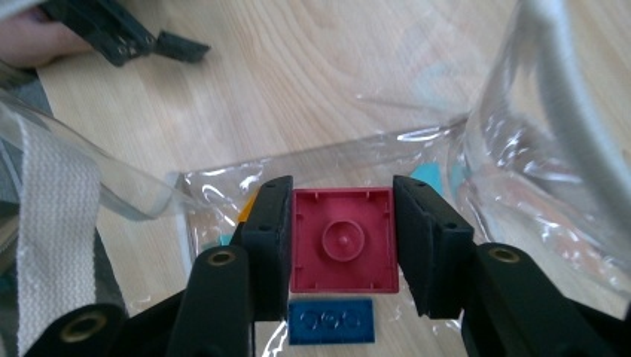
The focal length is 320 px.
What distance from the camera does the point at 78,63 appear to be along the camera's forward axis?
0.286 metres

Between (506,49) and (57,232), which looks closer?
(57,232)

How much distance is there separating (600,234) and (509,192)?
0.072m

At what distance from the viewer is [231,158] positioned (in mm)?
270

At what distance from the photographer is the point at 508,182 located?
0.846 ft

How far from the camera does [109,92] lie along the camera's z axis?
28.2cm

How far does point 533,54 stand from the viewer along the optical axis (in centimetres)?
27.0

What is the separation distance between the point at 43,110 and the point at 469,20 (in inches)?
15.00

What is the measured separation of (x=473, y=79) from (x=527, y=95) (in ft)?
0.149

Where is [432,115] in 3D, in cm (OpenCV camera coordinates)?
(9.7, -5.2, 26.7)

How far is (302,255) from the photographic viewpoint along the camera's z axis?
0.306 feet

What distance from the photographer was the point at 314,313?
9.53 inches

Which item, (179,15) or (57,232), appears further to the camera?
(179,15)

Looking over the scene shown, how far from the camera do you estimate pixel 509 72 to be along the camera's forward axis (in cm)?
26.9

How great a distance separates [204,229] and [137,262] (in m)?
0.061

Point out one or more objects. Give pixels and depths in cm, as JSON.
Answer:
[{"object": "red square brick", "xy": [343, 240], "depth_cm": 9.2}, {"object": "blue brick", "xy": [332, 320], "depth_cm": 24.2}]

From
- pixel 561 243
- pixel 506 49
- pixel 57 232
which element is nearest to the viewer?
pixel 57 232

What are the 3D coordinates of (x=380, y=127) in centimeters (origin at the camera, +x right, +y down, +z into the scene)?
(5.4, -4.2, 26.8)
